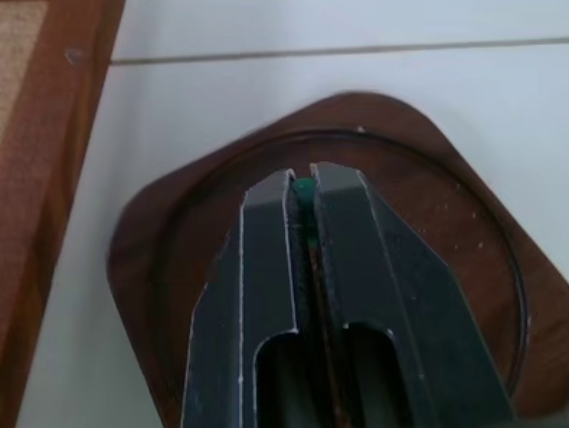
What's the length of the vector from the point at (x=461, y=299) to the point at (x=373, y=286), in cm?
The straight-line distance between the point at (x=461, y=299) and the point at (x=373, y=286) is 1.0 cm.
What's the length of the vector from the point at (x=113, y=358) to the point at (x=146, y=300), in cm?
The straight-line distance between the point at (x=113, y=358) and the point at (x=146, y=300) is 1.5 cm.
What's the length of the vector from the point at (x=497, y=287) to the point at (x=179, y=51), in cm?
The straight-line distance between the point at (x=497, y=287) and the point at (x=179, y=51) is 11.3 cm.
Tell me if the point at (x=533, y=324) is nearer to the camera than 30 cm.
yes
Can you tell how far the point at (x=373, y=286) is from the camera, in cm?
In this image, the depth of the point at (x=373, y=286) is roughly 6.7 cm.
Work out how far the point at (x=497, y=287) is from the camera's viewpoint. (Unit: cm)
The point at (x=497, y=287) appears at a camera distance of 12.8 cm.
